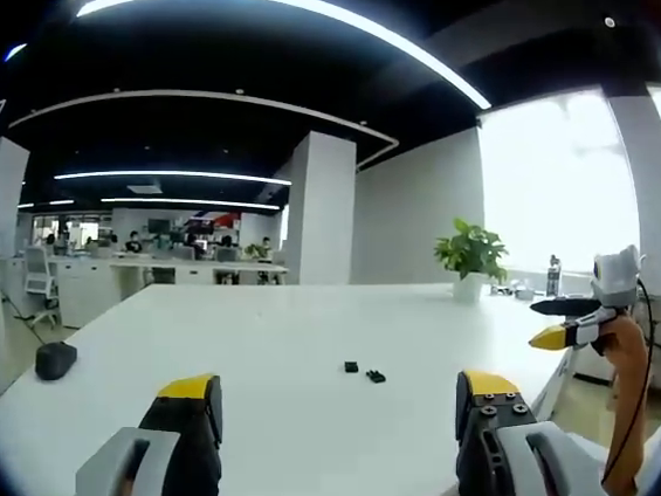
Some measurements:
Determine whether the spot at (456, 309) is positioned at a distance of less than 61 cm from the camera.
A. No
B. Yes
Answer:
A
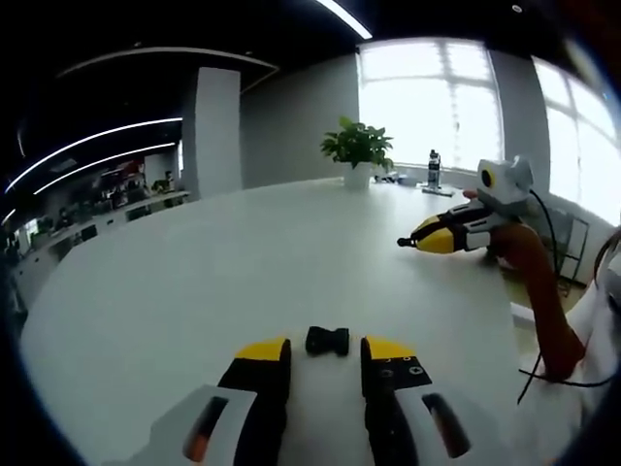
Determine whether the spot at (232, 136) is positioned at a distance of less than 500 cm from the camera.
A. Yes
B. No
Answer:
A
